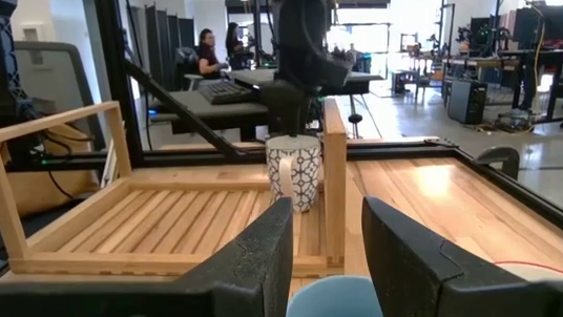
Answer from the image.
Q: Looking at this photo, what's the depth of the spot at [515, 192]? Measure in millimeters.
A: 540mm.
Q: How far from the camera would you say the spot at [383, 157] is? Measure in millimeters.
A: 782mm.
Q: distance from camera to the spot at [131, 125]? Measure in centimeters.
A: 74.6cm.
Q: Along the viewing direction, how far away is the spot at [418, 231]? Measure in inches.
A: 3.1in.
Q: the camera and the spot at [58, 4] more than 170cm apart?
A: Yes.
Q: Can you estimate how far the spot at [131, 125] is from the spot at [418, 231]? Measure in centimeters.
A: 76.0cm.
